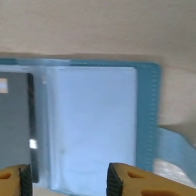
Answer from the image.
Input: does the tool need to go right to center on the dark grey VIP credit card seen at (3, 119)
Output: No
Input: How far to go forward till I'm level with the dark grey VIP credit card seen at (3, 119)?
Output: 89 millimeters
